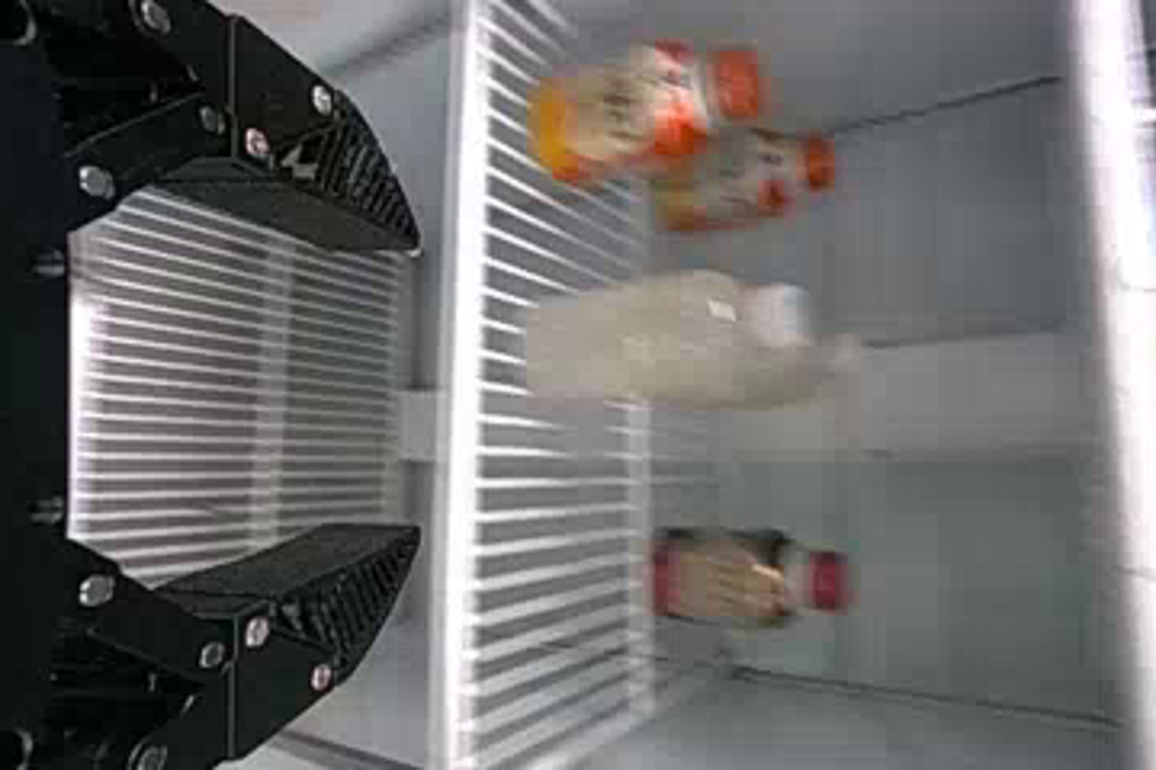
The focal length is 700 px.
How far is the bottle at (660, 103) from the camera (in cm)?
39.0
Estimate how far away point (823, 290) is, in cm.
62.6
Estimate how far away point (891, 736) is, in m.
0.454
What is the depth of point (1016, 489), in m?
0.532
